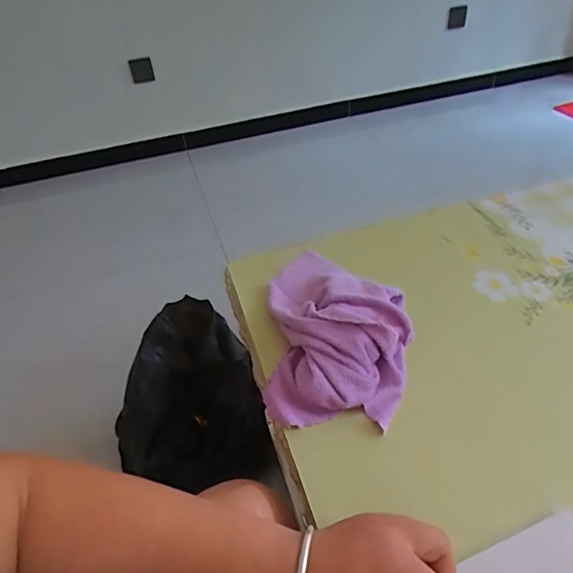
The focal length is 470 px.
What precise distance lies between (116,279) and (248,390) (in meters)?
0.942

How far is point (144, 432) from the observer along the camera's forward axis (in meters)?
0.940

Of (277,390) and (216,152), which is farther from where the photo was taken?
(216,152)

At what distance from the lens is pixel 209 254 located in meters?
1.643

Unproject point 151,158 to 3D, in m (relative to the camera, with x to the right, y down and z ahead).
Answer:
(-0.567, -0.537, 1.990)

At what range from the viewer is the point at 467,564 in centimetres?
37.4

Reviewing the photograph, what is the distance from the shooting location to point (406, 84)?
268.4 cm

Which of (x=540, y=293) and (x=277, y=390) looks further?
(x=540, y=293)

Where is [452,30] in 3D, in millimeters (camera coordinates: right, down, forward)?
(880, -1358, 2522)

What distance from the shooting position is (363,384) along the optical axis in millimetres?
488

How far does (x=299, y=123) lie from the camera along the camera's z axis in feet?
7.269

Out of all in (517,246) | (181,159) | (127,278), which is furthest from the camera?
(181,159)

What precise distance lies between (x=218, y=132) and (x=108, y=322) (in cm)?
91.4

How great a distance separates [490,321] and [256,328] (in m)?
0.317

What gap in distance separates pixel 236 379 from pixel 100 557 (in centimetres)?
55.8

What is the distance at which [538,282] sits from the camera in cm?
62.1

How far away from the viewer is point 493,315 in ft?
1.896

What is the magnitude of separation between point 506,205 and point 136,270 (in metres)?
1.243

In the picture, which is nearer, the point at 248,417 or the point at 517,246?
the point at 517,246

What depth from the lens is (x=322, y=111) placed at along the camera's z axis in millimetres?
2235

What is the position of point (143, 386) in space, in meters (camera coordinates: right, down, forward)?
(-0.288, 0.202, 0.953)

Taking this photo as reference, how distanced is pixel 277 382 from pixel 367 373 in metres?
0.097

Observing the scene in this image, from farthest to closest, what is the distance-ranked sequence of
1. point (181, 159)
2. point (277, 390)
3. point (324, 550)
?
1. point (181, 159)
2. point (277, 390)
3. point (324, 550)
